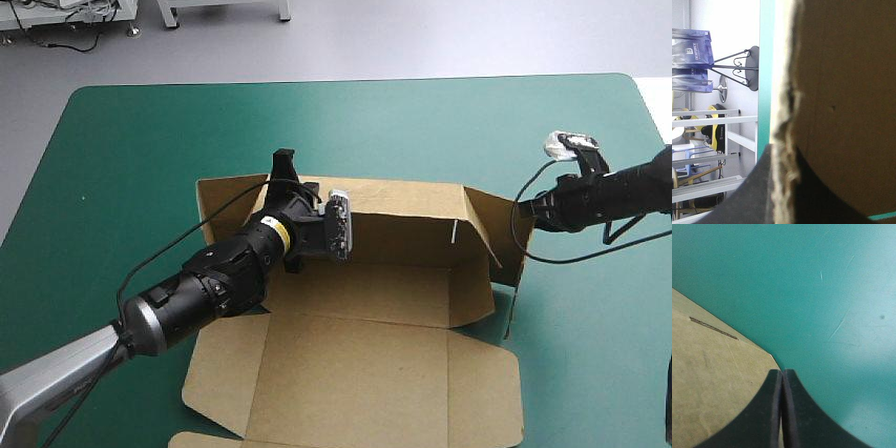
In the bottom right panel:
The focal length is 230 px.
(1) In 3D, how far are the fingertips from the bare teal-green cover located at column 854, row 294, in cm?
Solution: The gap is 14 centimeters.
